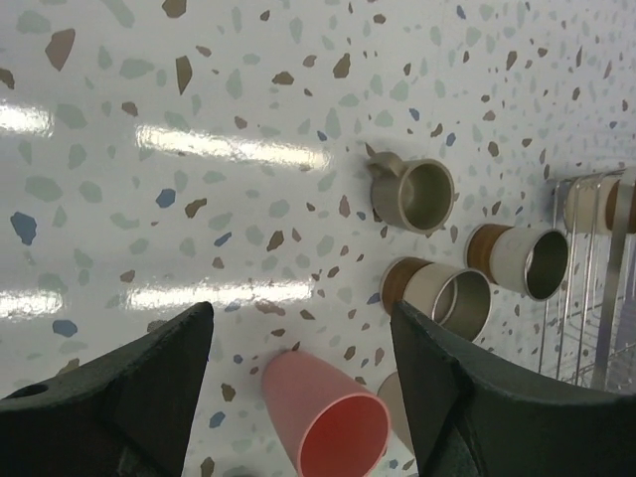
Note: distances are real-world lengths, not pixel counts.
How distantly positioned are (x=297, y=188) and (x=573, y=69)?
423mm

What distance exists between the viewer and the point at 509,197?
0.479 metres

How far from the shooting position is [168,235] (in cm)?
29.2

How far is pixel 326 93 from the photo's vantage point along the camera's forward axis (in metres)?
0.336

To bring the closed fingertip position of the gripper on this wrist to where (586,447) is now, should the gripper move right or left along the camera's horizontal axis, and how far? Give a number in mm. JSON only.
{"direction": "right", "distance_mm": 40}

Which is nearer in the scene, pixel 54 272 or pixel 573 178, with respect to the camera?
pixel 54 272

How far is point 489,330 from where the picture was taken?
0.505 meters

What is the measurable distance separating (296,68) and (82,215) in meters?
0.198

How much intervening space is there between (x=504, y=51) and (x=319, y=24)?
237 mm

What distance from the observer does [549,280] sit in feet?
1.397

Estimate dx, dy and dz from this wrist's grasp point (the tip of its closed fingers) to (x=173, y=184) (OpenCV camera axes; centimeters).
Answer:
(-10.4, -6.7, 14.0)

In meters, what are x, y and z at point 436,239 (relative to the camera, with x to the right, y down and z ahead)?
(0.125, -0.002, 0.430)

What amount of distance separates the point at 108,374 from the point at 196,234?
0.231m

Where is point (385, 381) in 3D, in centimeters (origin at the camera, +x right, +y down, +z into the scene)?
(6.7, 15.4, 42.7)

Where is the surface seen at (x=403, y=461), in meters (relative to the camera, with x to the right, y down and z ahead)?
(0.097, 0.267, 0.467)

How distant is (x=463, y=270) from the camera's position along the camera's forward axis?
0.338 metres

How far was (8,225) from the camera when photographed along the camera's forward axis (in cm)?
24.4

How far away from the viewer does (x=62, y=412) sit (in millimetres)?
60

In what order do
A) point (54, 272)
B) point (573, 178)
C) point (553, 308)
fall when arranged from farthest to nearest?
1. point (553, 308)
2. point (573, 178)
3. point (54, 272)

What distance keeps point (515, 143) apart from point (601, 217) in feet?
0.427

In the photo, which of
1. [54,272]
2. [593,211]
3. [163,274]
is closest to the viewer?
[54,272]

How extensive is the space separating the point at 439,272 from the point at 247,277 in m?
0.169

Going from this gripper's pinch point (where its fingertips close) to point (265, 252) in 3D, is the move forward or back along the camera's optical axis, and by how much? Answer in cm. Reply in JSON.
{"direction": "forward", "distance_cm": 18.6}

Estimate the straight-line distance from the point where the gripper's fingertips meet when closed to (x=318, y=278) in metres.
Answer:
0.216

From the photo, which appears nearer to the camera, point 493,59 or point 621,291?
point 493,59

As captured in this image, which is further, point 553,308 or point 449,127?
point 553,308

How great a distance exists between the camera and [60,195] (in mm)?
255
